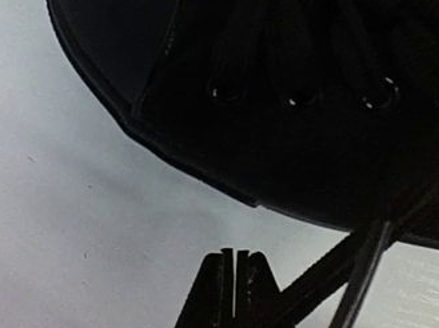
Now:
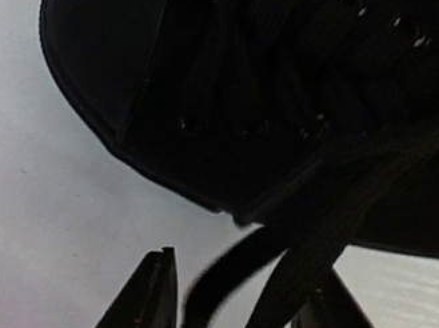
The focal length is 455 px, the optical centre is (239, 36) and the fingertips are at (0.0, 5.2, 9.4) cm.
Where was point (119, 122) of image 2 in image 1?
[135, 92]
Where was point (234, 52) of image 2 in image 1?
out of view
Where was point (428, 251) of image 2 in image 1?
out of view
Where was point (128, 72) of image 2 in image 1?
[148, 31]
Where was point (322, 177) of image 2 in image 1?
[392, 155]
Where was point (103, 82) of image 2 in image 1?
[118, 43]
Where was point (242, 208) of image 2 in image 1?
[285, 199]
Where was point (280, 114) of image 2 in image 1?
[339, 77]
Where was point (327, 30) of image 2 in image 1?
out of view
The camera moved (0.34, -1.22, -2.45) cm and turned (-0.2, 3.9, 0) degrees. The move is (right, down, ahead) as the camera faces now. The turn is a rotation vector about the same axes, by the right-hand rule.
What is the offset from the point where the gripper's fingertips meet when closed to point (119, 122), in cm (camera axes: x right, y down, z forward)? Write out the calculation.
Same point in image 1: (135, 92)
Lens distortion: small
With the camera's turn undone = (135, 92) rotated by (0.2, -3.9, 0) degrees = (102, 91)
Parallax in y = 91 - 122 = -31 px
Pixels from centre = 91 - 36 = 55 px
Depth = (focal length · move down - pixels from centre · move ahead) / parallax = (455 · (-1.22) - 55 · (-2.45)) / (-31) = (-555.1 - (-134.75)) / (-31) = -420.35 / (-31) = 13.6 cm
Right of the camera = (x - centre x) · depth / focal length = (119 - 239) · 13.6 / 455 = -3.6 cm
Down from the camera = (y - centre y) · depth / focal length = (122 - 36) · 13.6 / 455 = 2.6 cm
From the fingertips = (right, down, depth) - fingertips = (-3.6, 2.6, 13.6) - (0.0, 5.2, 9.4) = (-3.6, -2.6, 4.2) cm
Between the fingers? no
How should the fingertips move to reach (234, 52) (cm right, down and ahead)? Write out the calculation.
Same point in image 1: out of view, so can't triangulate
Depth by eye ≈ 11.7 cm
Right of the camera = (x - centre x) · depth / focal length = (234 - 239) · 11.7 / 455 = -0.1 cm
Down from the camera = (y - centre y) · depth / focal length = (52 - 36) · 11.7 / 455 = 0.4 cm
From the fingertips = (right, down, depth) - fingertips = (-0.1, 0.4, 11.7) - (0.0, 5.2, 9.4) = (-0.1, -4.8, 2.3) cm
Between the fingers? no
